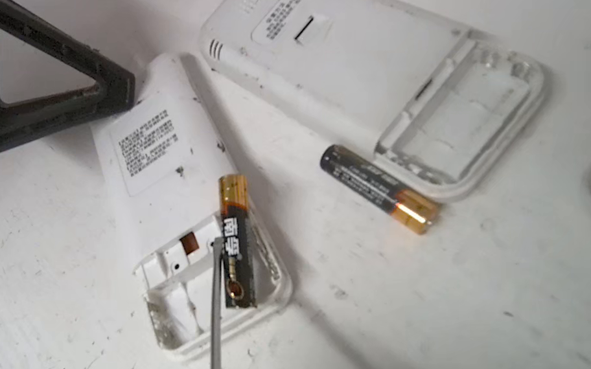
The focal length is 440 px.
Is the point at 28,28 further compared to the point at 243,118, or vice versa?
the point at 243,118

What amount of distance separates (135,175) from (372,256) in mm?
96

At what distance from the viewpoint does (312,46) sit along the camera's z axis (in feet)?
0.582

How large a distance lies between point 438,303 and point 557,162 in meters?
0.056

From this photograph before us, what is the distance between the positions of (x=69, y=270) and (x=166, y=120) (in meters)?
0.078

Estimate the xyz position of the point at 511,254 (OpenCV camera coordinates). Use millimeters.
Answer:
(63, 21, 145)

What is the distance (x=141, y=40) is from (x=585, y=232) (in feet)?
0.678

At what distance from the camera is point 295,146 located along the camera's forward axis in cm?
18.0

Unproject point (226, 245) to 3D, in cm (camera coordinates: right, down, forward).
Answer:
(-2.4, 1.9, 14.2)

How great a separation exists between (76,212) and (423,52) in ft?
0.521

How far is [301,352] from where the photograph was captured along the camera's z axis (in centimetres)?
14.5

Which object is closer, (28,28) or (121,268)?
(28,28)

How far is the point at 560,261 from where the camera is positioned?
5.56 inches

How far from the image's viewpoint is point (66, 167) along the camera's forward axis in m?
0.207

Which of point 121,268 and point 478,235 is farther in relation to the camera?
point 121,268

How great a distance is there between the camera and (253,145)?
7.28 inches

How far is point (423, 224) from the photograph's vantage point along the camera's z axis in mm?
147

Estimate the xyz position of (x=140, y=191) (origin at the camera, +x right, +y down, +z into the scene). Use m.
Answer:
(-0.063, 0.003, 0.168)

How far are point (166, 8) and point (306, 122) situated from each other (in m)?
0.119

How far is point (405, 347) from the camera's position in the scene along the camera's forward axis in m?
0.139

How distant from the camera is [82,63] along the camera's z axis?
0.557 feet
